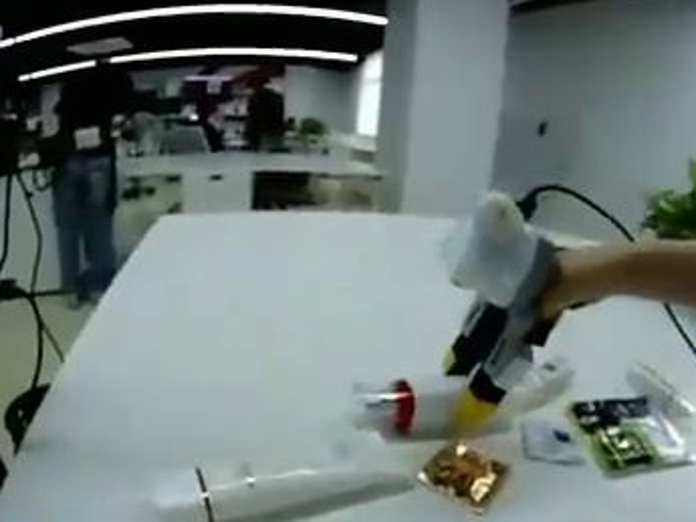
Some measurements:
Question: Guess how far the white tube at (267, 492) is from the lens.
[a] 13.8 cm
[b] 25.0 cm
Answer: b

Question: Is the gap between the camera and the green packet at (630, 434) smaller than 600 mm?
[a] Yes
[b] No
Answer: a

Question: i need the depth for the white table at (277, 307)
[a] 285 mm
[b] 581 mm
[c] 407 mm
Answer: b

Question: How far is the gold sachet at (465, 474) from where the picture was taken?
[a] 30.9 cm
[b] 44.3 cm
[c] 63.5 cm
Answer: a

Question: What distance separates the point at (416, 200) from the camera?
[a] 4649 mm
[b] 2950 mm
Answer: b

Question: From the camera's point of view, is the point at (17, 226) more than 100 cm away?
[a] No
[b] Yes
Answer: b

